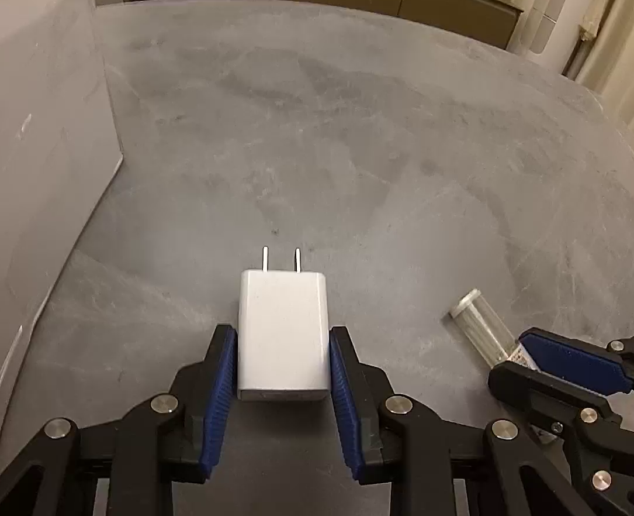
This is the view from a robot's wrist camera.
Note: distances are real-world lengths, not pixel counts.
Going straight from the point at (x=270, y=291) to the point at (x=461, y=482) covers 107 millimeters.
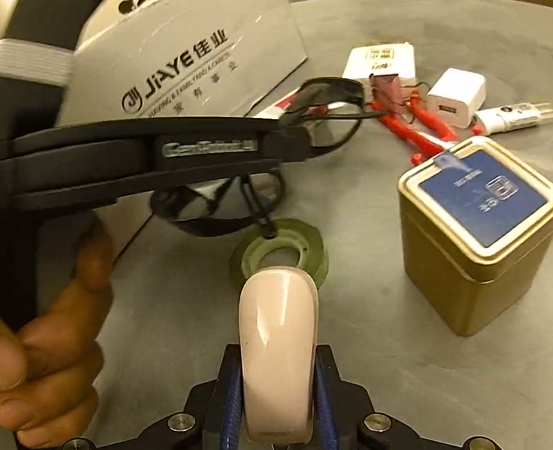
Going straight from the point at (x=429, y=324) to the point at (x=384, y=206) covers 72 millimeters.
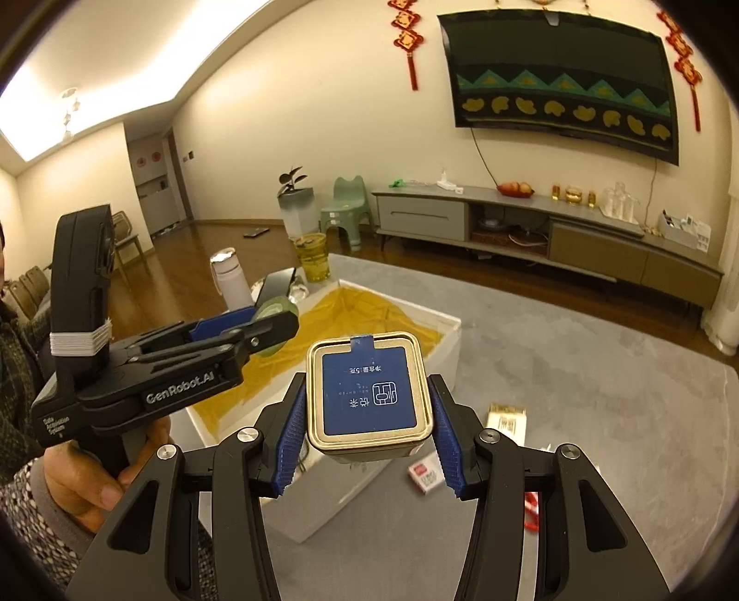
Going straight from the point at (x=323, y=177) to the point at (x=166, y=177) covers 4583 millimeters.
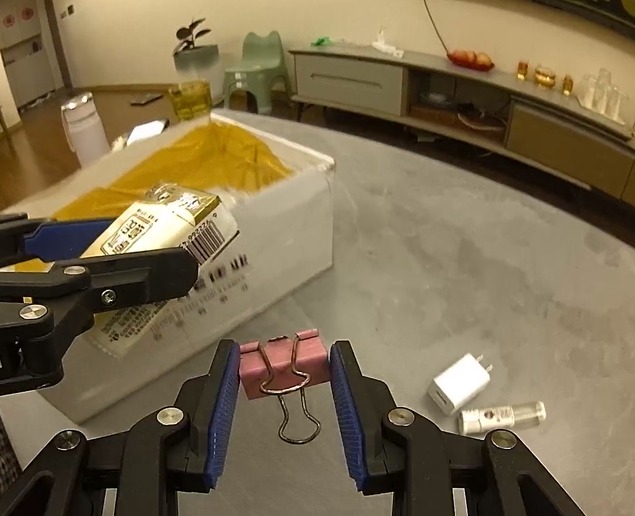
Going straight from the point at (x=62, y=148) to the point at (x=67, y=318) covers 2953 millimeters.
